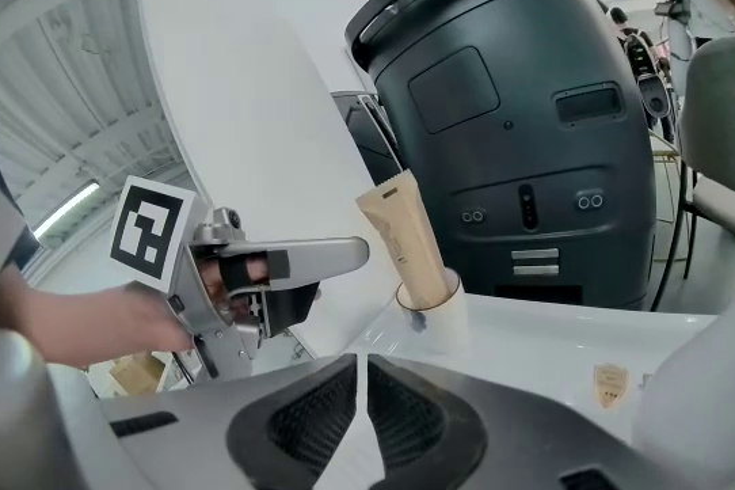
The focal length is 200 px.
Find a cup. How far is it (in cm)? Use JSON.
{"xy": [434, 304], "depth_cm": 20.6}
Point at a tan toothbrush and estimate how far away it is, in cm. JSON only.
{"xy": [407, 242], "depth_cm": 16.4}
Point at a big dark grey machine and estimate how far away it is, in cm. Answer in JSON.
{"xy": [522, 109], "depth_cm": 24.6}
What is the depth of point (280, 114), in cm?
24.7
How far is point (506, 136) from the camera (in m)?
0.29
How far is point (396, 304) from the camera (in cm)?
35.5
